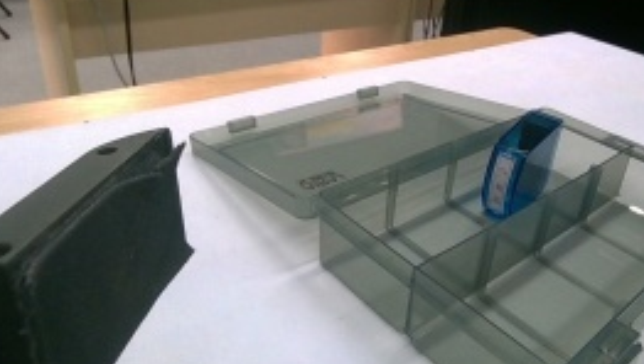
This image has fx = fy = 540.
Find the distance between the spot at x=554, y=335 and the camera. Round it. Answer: Estimated at 23 cm.
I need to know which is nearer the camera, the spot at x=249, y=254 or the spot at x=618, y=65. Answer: The spot at x=249, y=254 is nearer.
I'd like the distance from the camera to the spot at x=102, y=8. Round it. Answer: Roughly 143 cm.
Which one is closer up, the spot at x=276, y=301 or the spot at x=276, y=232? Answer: Looks like the spot at x=276, y=301.
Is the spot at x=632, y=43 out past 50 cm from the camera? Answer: yes
